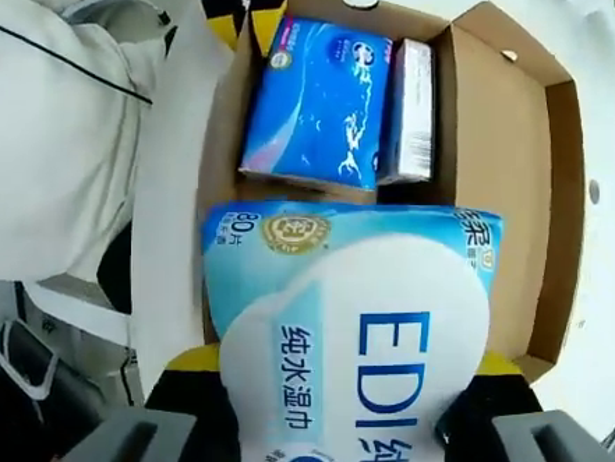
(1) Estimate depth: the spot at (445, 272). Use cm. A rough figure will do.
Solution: 6 centimetres
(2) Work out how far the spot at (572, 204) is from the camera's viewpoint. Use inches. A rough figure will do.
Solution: 8 inches
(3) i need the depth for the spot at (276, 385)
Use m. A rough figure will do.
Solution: 0.07 metres
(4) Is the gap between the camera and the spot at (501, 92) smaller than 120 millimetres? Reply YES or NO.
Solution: NO
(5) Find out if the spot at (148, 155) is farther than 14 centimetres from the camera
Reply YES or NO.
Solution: YES
